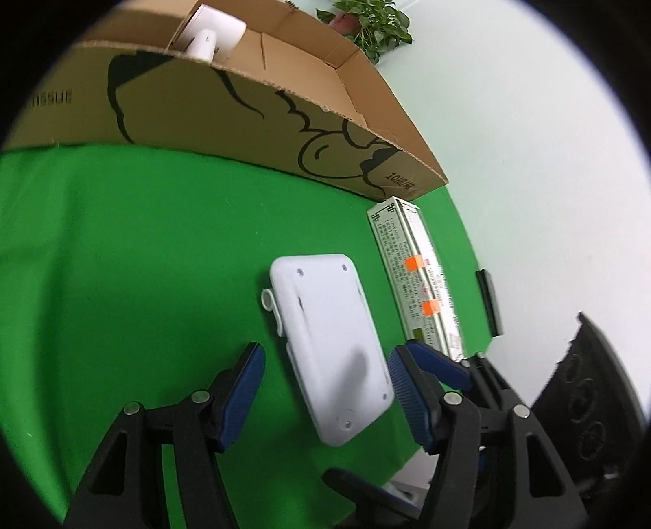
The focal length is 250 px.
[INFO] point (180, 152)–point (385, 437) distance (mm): 256
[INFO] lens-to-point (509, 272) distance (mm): 527
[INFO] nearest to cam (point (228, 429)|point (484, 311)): point (228, 429)
